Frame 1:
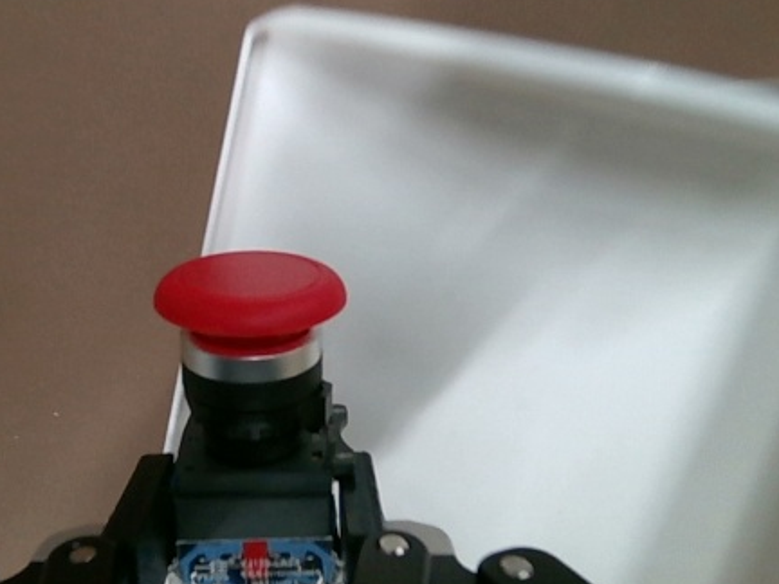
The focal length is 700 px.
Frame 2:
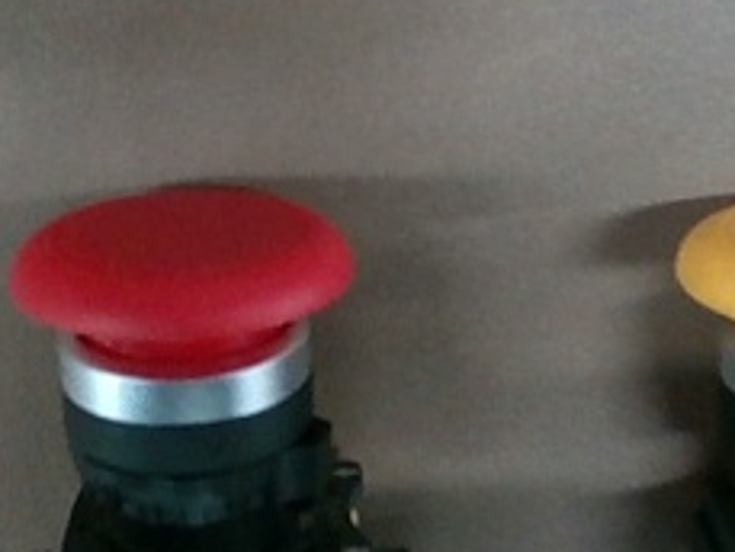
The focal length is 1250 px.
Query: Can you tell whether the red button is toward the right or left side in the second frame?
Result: Left
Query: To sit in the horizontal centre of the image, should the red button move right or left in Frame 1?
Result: Right
